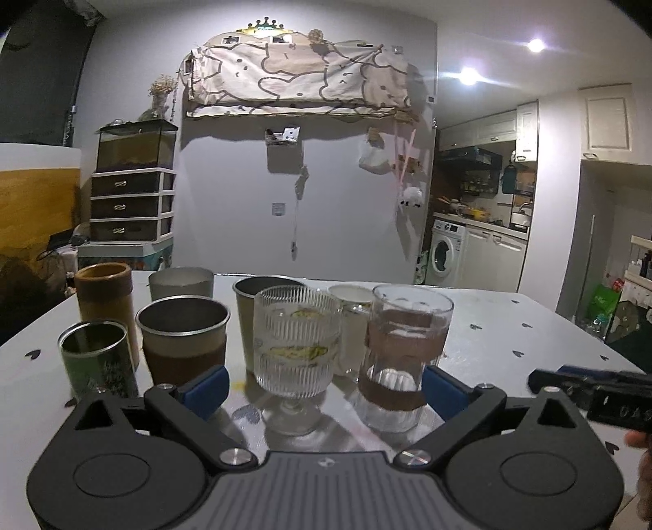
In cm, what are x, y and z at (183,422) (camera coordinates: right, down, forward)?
(-3.9, 3.4, 7.2)

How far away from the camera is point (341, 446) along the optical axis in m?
0.24

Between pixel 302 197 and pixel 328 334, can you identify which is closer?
pixel 328 334

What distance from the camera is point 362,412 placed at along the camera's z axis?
11.19 inches

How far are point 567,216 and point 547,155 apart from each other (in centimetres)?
47.8

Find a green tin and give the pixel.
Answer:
(98,359)

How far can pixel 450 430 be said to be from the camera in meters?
0.07

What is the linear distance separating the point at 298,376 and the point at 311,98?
117.2 centimetres

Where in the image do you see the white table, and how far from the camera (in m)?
(509,343), 0.476 m

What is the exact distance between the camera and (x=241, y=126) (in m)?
1.07

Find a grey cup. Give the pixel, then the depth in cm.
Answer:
[181,283], 30.1 cm

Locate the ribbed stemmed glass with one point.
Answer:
[296,353]

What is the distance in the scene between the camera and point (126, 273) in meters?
0.27

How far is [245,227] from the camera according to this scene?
4.001 ft

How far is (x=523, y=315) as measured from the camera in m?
0.62

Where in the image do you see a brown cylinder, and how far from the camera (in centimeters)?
(104,296), 25.0 centimeters

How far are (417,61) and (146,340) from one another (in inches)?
58.61

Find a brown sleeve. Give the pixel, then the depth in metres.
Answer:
(183, 367), 0.213 metres

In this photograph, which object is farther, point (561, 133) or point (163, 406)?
point (561, 133)

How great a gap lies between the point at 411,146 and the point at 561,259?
1201mm

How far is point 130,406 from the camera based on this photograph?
0.08m

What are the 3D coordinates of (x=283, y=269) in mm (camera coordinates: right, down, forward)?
(-178, -120, 1299)

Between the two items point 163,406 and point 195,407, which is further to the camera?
point 195,407
